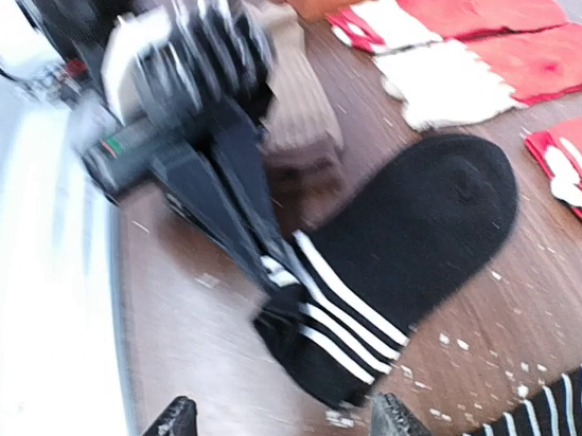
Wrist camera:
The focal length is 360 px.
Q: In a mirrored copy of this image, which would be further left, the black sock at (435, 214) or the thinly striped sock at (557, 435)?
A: the thinly striped sock
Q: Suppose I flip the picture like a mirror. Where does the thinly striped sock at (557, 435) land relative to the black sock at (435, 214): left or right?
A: left
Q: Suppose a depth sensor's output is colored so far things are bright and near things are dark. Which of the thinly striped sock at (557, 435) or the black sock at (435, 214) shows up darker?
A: the thinly striped sock
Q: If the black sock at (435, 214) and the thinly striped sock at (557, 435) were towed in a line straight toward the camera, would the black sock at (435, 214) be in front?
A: no
